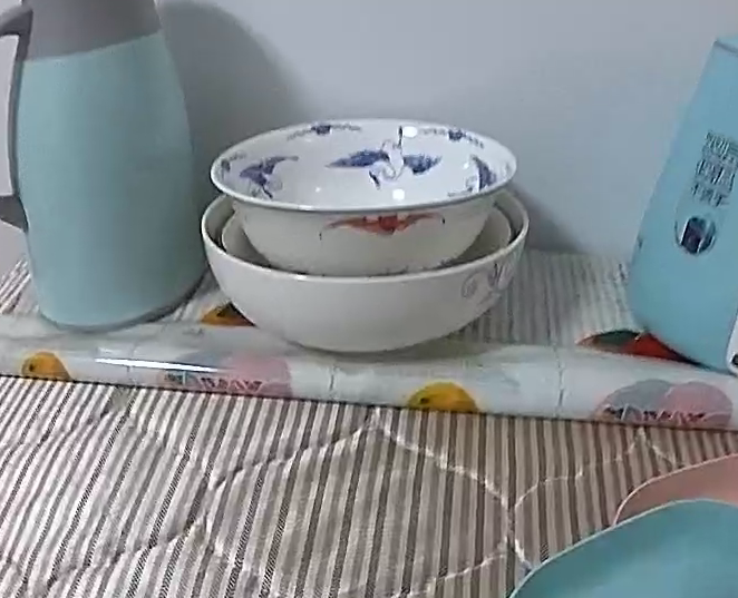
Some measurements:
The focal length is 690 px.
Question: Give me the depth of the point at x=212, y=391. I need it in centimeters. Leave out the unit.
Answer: 38.6

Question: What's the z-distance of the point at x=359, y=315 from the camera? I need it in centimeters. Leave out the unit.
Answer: 34.9

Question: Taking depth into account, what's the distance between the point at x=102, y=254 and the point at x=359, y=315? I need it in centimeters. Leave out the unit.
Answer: 18.4

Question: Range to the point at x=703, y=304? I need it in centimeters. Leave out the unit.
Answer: 37.6

